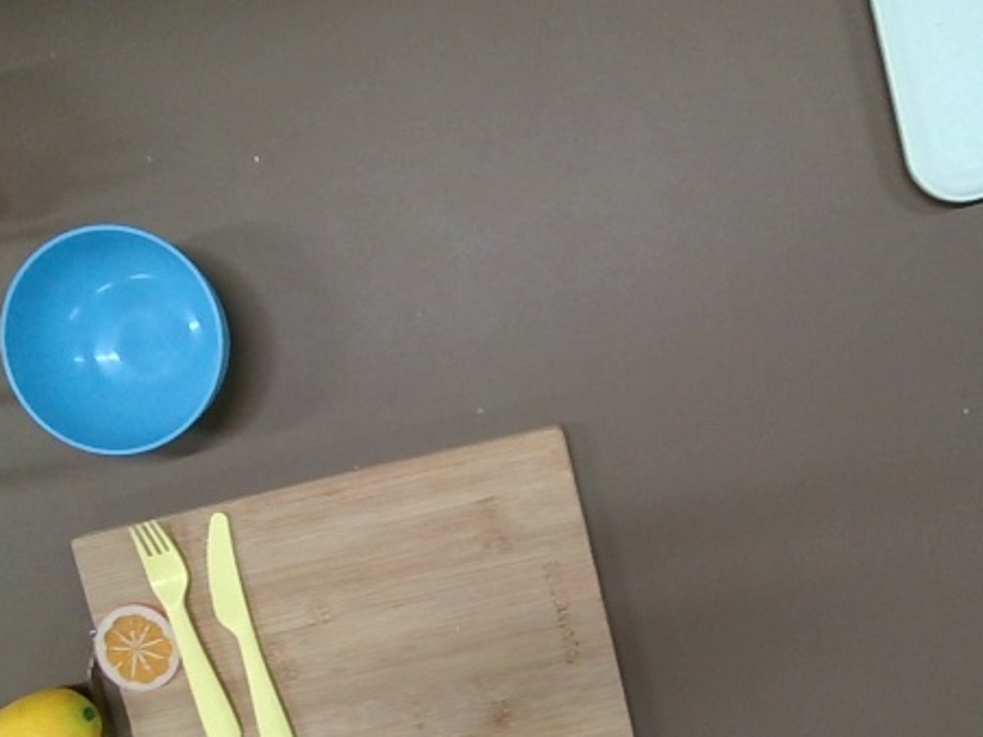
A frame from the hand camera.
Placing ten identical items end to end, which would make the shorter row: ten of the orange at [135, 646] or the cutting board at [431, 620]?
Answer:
the orange
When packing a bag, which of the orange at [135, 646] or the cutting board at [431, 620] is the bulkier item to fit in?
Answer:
the cutting board
